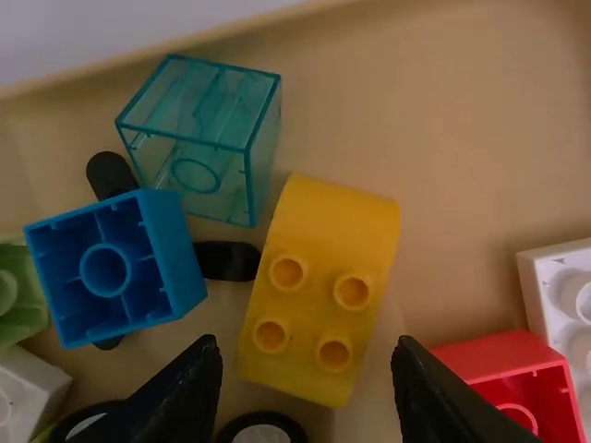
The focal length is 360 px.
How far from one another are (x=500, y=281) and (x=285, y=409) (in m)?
0.077

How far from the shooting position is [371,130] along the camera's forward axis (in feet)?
0.344

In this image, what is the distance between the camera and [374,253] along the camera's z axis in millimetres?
89

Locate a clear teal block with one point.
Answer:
[198, 138]

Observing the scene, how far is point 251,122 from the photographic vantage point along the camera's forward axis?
0.290ft

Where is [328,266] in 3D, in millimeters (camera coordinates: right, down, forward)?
(6, 10, 89)

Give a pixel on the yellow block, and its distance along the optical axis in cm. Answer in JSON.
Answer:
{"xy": [309, 305], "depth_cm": 9.0}

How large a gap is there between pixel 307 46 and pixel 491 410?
0.098m

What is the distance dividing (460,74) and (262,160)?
0.061 m

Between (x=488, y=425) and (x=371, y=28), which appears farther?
(x=371, y=28)

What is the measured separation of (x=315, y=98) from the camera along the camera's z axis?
105 mm

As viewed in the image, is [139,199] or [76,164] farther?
[76,164]

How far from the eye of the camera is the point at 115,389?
119mm

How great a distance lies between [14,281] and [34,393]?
0.112 feet

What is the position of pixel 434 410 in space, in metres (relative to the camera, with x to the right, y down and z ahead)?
(0.025, 0.035, 0.067)

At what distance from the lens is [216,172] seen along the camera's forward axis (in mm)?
93

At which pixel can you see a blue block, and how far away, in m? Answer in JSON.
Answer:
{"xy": [124, 268], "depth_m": 0.092}

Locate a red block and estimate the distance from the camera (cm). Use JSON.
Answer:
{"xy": [503, 370], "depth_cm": 8.9}

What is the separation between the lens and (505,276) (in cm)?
10.5

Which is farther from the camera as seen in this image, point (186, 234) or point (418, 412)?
point (186, 234)

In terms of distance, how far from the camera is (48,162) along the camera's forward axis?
114 millimetres
